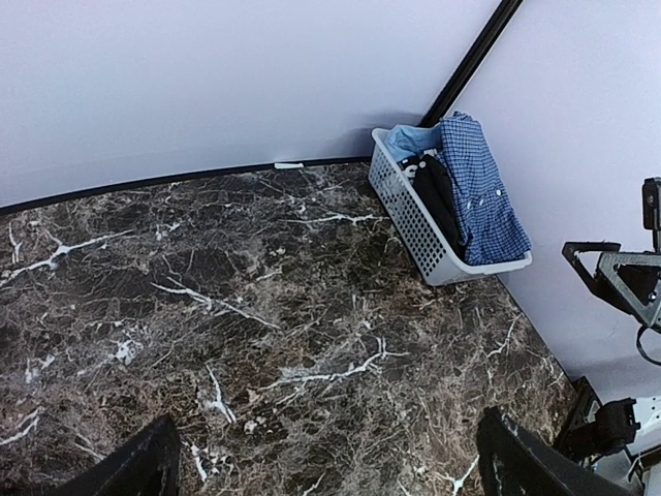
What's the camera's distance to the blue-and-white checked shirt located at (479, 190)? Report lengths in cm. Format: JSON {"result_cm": 60.5}
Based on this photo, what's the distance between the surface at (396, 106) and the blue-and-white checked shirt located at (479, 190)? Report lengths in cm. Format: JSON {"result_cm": 27.0}
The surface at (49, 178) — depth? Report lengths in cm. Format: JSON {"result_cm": 39.6}
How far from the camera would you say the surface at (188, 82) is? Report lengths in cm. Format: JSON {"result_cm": 42.5}
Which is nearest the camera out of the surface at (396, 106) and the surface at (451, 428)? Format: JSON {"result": "surface at (451, 428)"}
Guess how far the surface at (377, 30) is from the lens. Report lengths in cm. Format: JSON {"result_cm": 51.8}
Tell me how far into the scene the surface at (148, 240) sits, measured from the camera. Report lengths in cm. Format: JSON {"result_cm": 43.6}
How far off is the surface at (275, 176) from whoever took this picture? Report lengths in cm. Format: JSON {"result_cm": 62.1}
